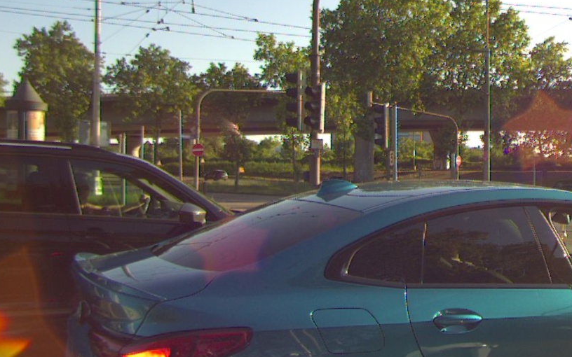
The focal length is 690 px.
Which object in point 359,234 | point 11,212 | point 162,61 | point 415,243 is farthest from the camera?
point 162,61

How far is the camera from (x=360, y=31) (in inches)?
1796

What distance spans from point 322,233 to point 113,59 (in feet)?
260

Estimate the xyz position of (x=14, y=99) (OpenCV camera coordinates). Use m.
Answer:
(-11.52, -3.33, 33.12)

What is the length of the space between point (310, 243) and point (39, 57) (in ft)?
247

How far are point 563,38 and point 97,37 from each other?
5420 cm

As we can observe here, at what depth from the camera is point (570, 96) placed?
245ft

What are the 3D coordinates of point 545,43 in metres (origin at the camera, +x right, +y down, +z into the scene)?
(29.26, -14.81, 74.11)

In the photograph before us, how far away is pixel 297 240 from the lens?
2622mm

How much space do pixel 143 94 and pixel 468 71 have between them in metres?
36.7

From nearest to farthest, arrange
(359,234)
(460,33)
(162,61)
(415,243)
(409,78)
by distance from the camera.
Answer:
(359,234) → (415,243) → (460,33) → (409,78) → (162,61)

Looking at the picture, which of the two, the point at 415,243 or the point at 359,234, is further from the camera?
the point at 415,243

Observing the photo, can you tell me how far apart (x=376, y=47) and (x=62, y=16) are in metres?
38.1

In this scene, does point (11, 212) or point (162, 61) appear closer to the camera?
point (11, 212)

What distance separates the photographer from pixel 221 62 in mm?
61402

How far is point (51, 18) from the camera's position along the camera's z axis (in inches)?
2910

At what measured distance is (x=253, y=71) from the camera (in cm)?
5978

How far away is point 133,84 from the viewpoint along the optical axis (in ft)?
253

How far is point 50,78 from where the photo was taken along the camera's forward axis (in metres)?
74.2

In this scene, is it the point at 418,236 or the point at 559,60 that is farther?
the point at 559,60

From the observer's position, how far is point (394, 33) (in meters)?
48.3

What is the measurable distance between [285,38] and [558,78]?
111ft

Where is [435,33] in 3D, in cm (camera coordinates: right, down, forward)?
(1240, -1160, 5602)
